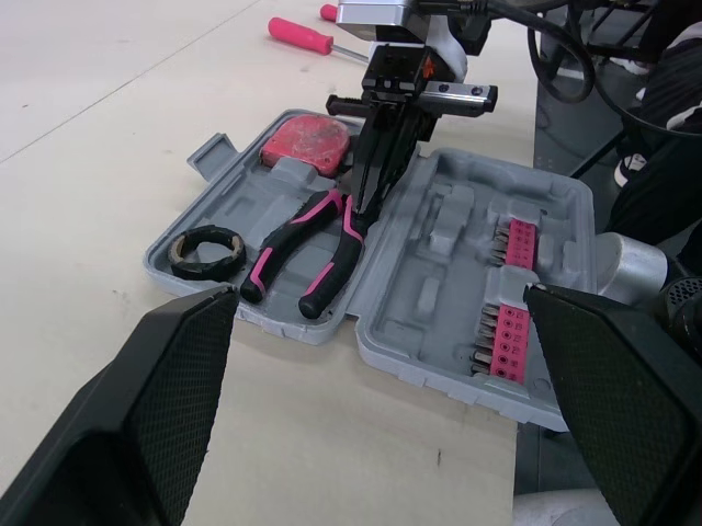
The surface at (540, 227) is at a depth of 279 mm.
The surface at (463, 381) has a depth from the camera of 191 mm.
The surface at (409, 181) lies at a distance from the surface at (463, 381) of about 153 mm.
Seen from the camera, the surface at (409, 241) lies at a depth of 259 mm.
Relative to the camera, the surface at (217, 217) sits at a depth of 273 mm.
The photo places the surface at (409, 181) at a depth of 297 mm.
The surface at (562, 215) is at a depth of 300 mm.
The 3D distance between the surface at (540, 227) and the surface at (562, 215) comes to 34 mm.
